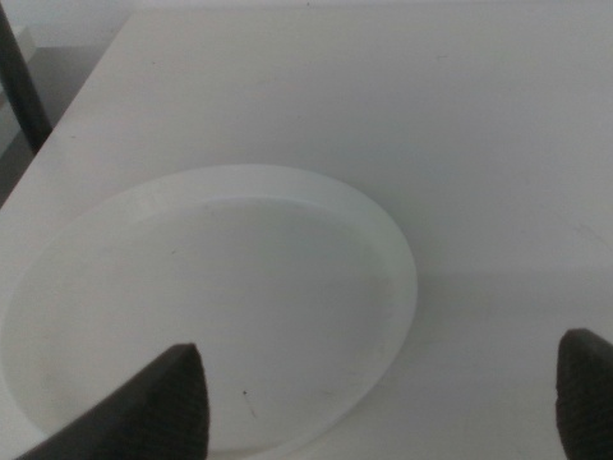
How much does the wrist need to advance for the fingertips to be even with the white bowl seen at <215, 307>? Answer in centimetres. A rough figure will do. 15
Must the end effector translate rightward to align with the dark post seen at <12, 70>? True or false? false
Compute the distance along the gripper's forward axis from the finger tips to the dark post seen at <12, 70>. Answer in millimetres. 290
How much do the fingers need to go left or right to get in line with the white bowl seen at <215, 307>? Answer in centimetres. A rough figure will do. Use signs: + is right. -8
